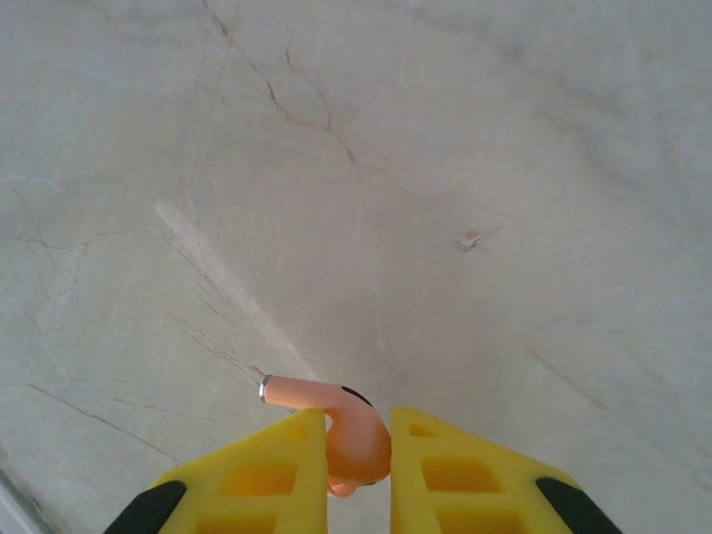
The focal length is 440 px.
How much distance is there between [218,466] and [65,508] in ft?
0.37

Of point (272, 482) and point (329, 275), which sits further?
point (329, 275)

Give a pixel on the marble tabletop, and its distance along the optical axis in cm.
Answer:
(445,167), 11.4 cm

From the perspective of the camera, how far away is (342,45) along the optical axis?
0.12 metres

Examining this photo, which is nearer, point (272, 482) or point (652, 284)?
point (272, 482)

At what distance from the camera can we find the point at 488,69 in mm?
111

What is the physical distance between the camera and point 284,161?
0.395 feet

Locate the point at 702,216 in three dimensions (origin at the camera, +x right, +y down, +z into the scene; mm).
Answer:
(87, -13, 107)

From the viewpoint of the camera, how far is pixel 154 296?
0.13m

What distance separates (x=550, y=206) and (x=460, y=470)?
7.2 centimetres

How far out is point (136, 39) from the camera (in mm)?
124

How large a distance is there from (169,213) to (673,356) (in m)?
0.14

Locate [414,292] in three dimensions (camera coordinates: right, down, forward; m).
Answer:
(0.017, 0.006, 0.118)

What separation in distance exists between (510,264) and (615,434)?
2.08 inches

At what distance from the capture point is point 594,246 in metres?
0.11

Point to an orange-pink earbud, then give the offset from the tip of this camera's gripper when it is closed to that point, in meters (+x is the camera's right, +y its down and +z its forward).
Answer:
[339,417], offset (-0.004, -0.004, -0.003)

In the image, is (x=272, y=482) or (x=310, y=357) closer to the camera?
(x=272, y=482)

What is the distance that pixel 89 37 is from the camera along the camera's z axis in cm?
12.6

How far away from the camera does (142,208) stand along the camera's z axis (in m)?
0.13
